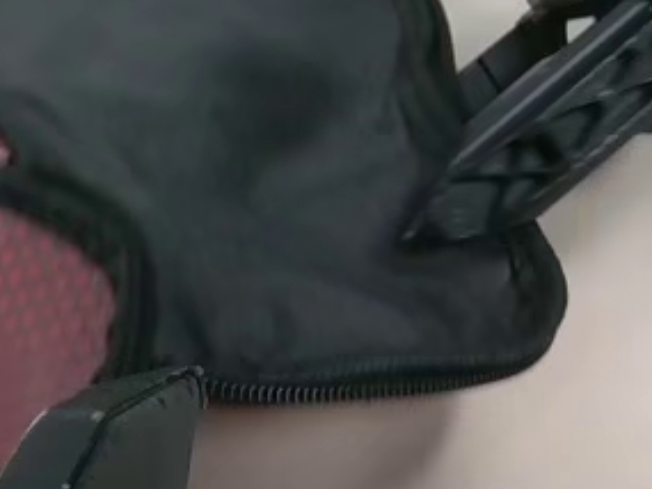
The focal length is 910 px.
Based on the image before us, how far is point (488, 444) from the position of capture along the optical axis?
0.23m

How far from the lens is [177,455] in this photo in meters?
0.10

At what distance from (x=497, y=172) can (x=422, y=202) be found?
2.0cm

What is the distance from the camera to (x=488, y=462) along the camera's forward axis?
0.23 meters

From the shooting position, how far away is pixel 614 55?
0.20 meters

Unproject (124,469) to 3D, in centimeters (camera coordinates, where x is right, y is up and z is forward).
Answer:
(-1.7, -1.9, 7.8)

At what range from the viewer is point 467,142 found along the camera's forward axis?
21.4 cm

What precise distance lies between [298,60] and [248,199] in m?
0.06

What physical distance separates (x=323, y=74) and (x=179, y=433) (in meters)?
0.18

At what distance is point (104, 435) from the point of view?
76 millimetres

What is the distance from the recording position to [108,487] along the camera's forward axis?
0.241 feet

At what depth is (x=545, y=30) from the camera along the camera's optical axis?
0.23 metres

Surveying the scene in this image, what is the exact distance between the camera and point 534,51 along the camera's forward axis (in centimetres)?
23.9

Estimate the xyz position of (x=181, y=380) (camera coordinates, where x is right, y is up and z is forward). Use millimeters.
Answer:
(-16, -15, 100)

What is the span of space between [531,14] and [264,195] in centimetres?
8.4

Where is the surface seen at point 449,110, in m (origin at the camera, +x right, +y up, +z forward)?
(0.034, 0.036, 0.249)
